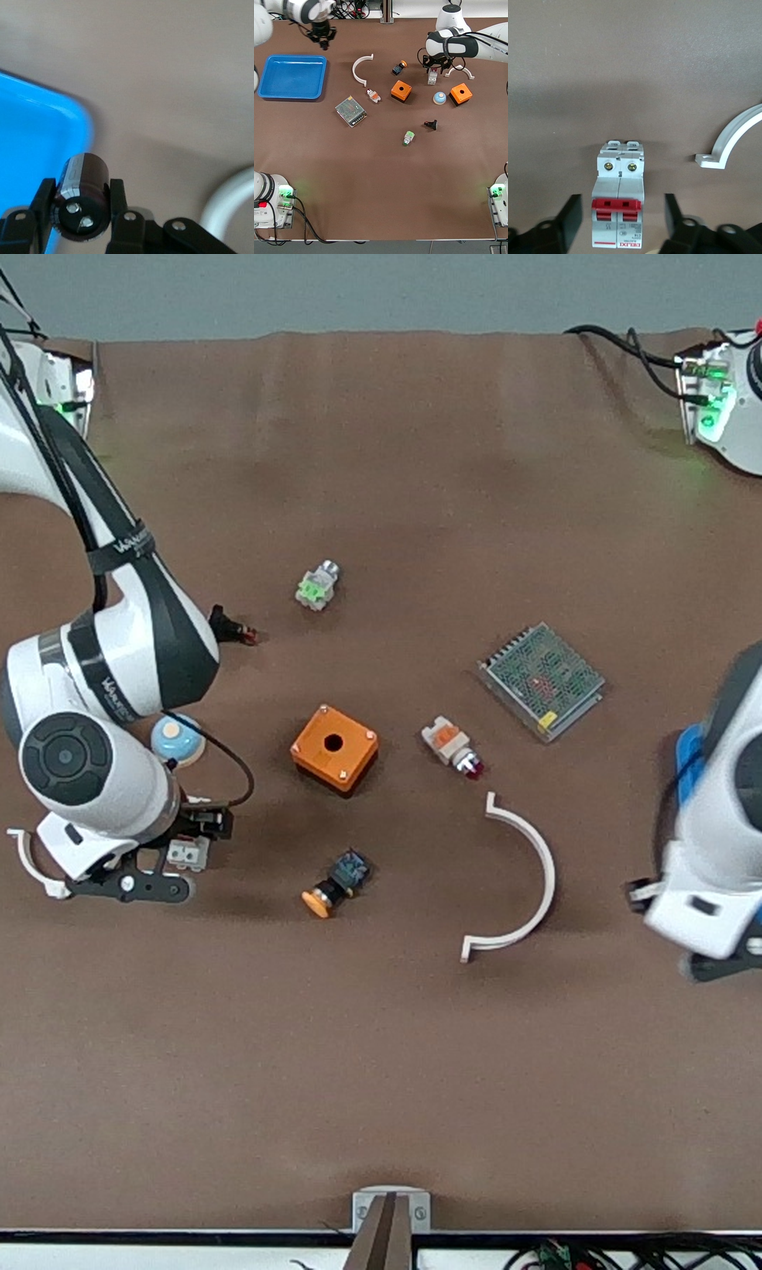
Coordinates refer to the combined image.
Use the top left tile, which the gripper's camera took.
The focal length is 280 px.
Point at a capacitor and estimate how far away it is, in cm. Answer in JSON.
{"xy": [80, 196], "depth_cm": 13.7}
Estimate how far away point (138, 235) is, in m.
0.104
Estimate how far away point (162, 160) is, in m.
0.294
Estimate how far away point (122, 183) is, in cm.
15.4
